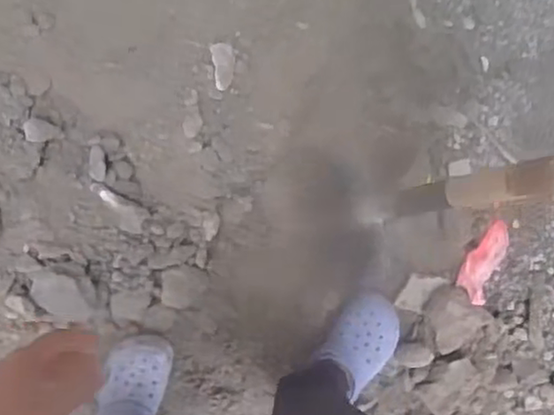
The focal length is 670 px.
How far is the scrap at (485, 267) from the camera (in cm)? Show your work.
Endpoints: (504, 221), (470, 300)
True span ≈ 16.4 cm
Apparent span = √((504 − 470)² + (300 − 221)²) = 86 px
Distance = focal length × true span ÷ apparent span = 670 × 16.4 ÷ 86 = 127.8 cm
